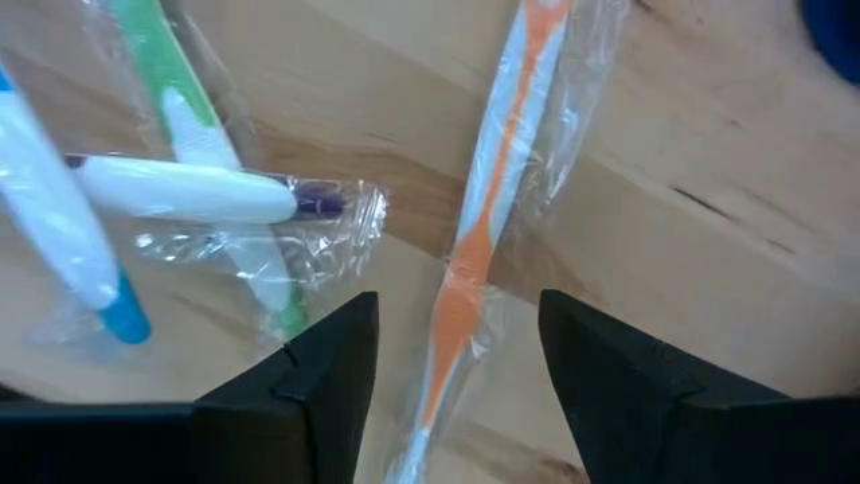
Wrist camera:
Project the fingertip-to-green-bristled toothbrush vector onto the approach axis: how long is it? Use a full sentence. Answer: Looking down the gripper's axis, the fingertips are behind the green-bristled toothbrush by 1.5 cm.
Self-check: in my camera frame, up or down to aim at the green-bristled toothbrush? Use a full sentence. Answer: For the jaws to point directly at the green-bristled toothbrush, the camera frame direction is up.
How far should the hand move laterally to line up with the green-bristled toothbrush? Use a full sentence. Answer: The lateral move that lines the hand up with the green-bristled toothbrush is 6.9 cm left.
